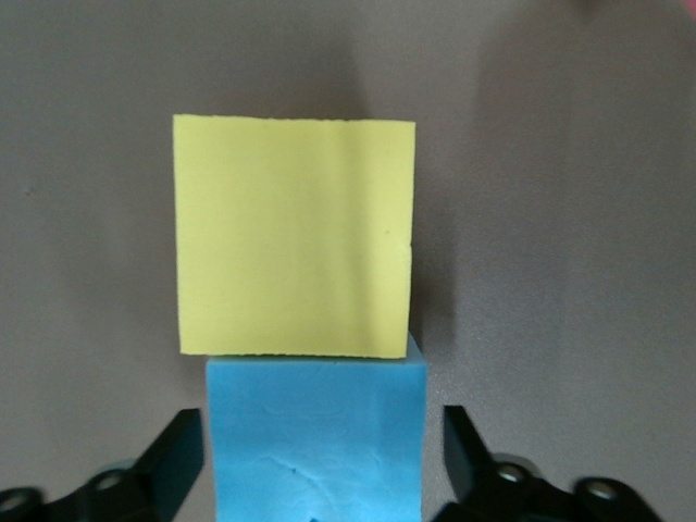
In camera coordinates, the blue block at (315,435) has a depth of 4.4 in.
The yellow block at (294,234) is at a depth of 4.2 in.
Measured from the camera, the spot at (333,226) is 4.3 in away.
